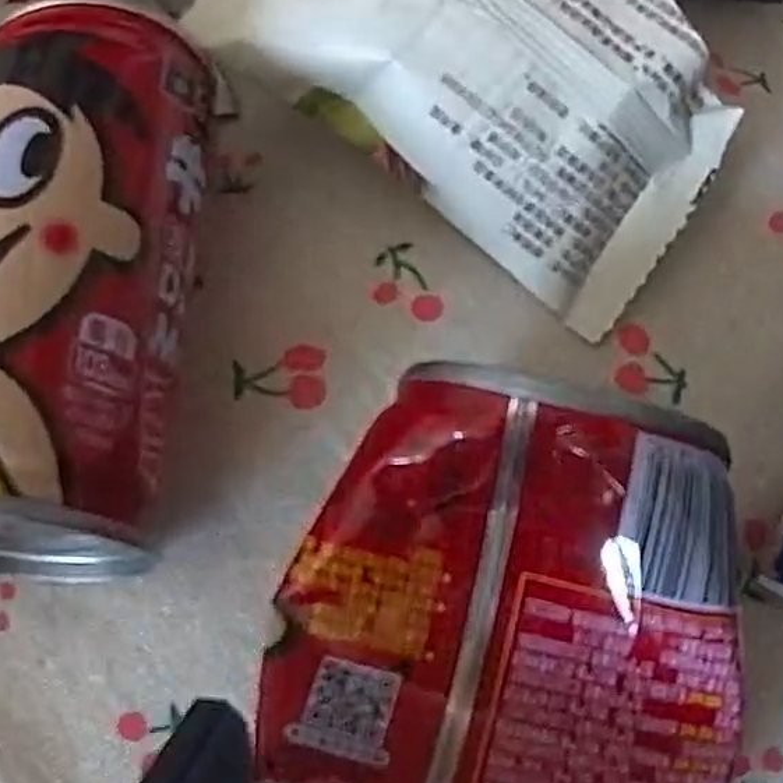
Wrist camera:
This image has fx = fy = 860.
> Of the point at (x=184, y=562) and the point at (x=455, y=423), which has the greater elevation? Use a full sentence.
The one that's higher is the point at (x=455, y=423).
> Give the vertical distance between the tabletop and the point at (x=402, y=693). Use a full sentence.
The point at (x=402, y=693) is 26 millimeters above the tabletop.
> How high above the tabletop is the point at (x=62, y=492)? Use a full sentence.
Relative to the tabletop, the height of the point at (x=62, y=492) is 40 millimeters.
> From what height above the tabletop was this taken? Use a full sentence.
The lens's height over the tabletop is 137 millimeters.
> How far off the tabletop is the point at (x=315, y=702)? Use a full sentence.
Relative to the tabletop, the height of the point at (x=315, y=702) is 25 millimeters.
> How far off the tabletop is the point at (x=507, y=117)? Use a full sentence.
Relative to the tabletop, the height of the point at (x=507, y=117) is 27 millimeters.
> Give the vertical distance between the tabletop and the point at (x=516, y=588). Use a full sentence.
Measured up from the tabletop, the point at (x=516, y=588) is at 29 millimeters.
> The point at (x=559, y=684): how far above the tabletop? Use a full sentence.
The point at (x=559, y=684) is 27 millimeters above the tabletop.
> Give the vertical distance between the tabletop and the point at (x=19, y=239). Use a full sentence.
Relative to the tabletop, the height of the point at (x=19, y=239) is 48 millimeters.
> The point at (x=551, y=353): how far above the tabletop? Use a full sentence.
Measured up from the tabletop, the point at (x=551, y=353) is at 0 millimeters.
